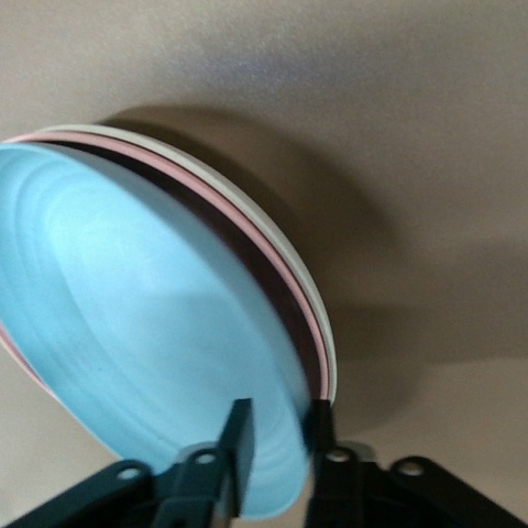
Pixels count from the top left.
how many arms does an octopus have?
eight arms
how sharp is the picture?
a bit blurry and soft
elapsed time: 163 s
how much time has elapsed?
163 seconds have elapsed.
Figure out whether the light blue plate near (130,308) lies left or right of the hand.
I'd say left.
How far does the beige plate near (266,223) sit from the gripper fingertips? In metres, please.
Around 0.077 meters to the beige plate near (266,223).
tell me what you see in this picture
a black gripper is at a stack of round dishes in light blue, pink and off-white, with a plain beige surface behind them.
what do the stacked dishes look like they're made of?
they look like they're made of plastic.
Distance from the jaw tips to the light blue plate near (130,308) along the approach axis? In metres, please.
The light blue plate near (130,308): 0.045 meters.
